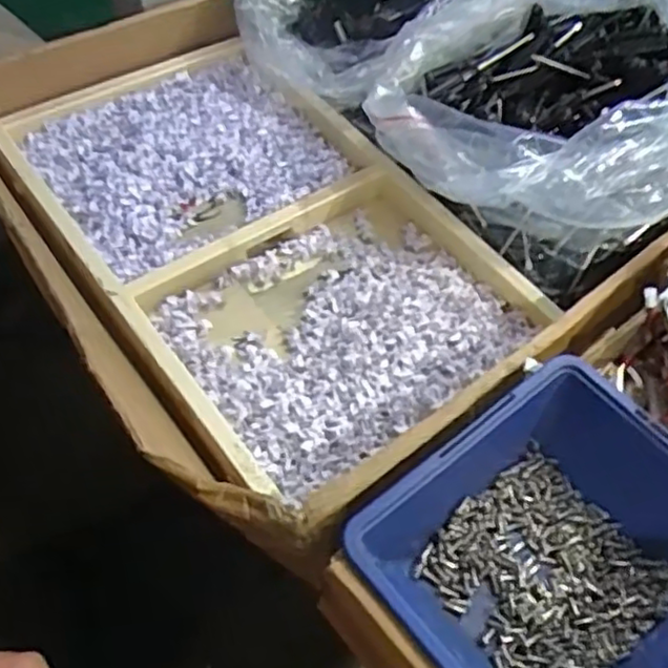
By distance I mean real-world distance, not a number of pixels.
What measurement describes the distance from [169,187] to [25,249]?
9.5 cm

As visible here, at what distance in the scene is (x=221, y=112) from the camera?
469 millimetres

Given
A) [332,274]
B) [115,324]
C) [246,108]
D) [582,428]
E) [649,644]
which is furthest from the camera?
[246,108]

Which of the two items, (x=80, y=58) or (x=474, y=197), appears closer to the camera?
(x=474, y=197)

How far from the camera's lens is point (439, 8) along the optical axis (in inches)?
17.95

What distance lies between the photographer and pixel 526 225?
0.41m

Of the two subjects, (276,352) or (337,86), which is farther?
(337,86)

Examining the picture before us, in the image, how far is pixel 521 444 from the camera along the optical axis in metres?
0.34

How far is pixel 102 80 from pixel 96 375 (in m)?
0.23

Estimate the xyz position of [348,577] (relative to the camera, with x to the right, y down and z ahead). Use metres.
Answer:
(0.005, 0.094, 0.279)

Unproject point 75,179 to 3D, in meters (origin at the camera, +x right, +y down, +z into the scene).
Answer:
(-0.157, -0.094, 0.439)

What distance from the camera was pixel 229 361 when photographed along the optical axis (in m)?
0.38

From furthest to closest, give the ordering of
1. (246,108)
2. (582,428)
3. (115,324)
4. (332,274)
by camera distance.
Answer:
(246,108)
(332,274)
(115,324)
(582,428)

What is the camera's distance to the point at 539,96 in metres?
0.44

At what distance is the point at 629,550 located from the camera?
0.33m

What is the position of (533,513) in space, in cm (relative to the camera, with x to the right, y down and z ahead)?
(9.5, 8.5, 34.3)

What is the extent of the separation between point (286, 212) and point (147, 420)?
0.15 m

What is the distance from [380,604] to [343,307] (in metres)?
0.18

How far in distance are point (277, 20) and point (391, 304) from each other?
0.689ft

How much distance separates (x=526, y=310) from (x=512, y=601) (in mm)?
160

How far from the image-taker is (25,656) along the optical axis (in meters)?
0.33

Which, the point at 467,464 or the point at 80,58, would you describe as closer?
the point at 467,464

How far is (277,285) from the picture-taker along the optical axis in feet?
1.38
